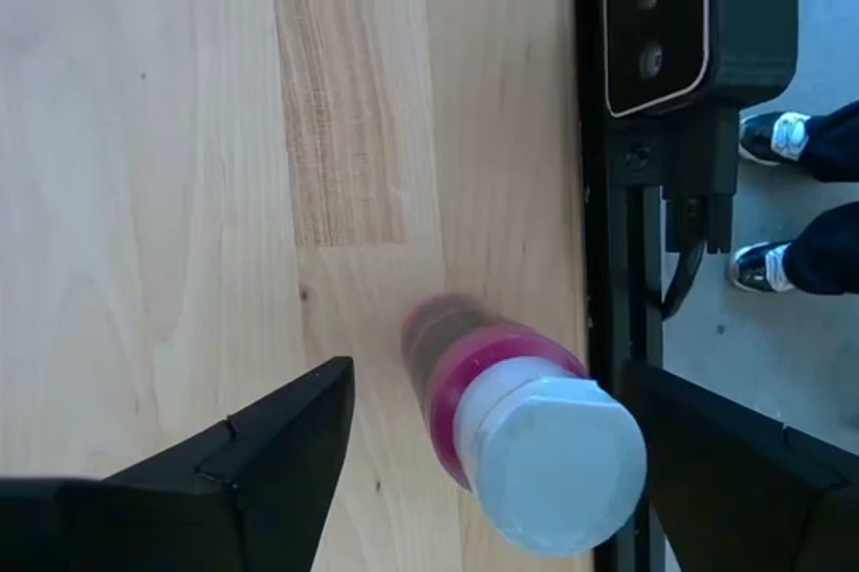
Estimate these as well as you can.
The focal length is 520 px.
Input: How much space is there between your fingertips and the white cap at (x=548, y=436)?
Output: That's about 34 millimetres.
